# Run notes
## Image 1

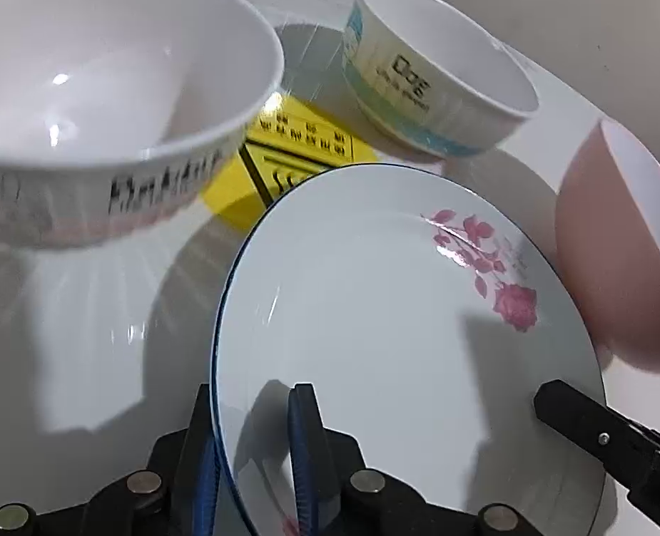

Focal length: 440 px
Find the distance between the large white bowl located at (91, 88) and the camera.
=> 15.2 centimeters
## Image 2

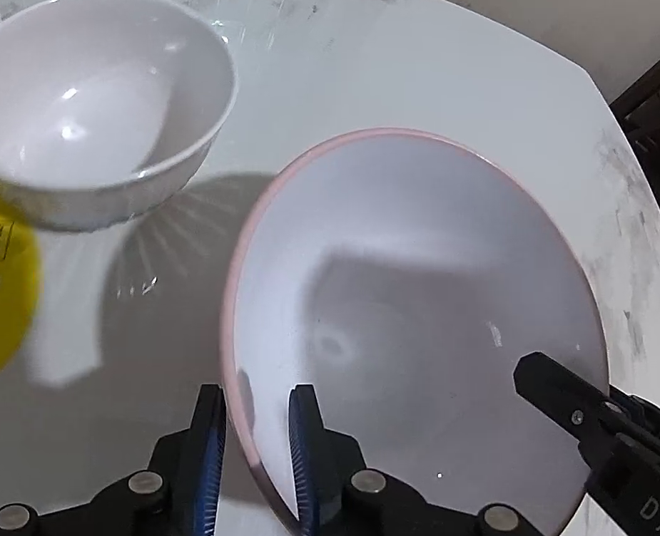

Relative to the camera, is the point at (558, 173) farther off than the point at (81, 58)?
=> yes
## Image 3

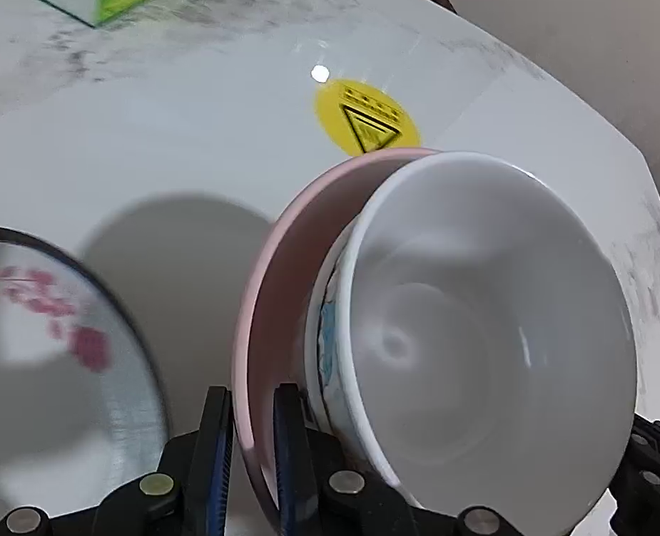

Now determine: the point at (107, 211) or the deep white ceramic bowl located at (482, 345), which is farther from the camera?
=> the point at (107, 211)
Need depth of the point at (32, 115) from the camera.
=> 22.9 centimeters
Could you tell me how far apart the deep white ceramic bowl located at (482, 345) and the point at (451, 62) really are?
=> 42.0 centimeters
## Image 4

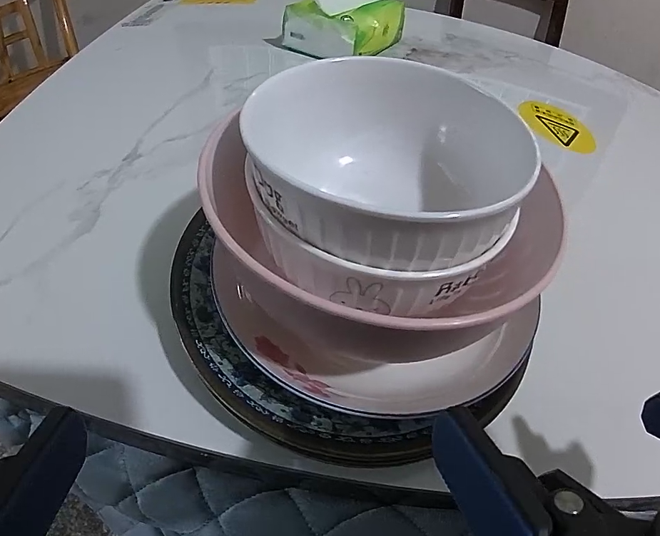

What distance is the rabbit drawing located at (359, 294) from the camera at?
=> 14.9 centimeters
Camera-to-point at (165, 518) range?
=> 25.0 centimeters
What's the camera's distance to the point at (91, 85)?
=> 41.2 centimeters
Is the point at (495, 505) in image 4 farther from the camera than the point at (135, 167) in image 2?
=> no
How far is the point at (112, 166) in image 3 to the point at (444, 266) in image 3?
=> 20.2 centimeters
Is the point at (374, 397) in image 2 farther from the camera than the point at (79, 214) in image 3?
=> no
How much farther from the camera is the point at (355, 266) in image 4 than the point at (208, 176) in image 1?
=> 2.9 centimeters
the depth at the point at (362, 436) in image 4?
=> 18.0 centimeters
